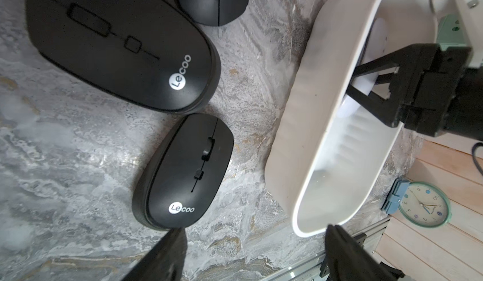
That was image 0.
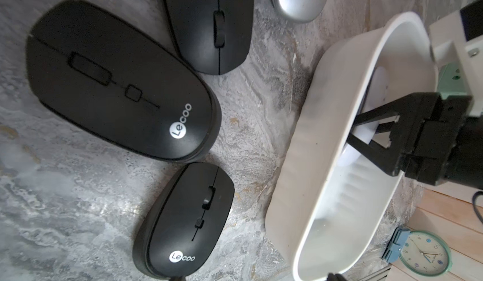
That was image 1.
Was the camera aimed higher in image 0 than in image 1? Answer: No
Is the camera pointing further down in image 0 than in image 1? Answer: Yes
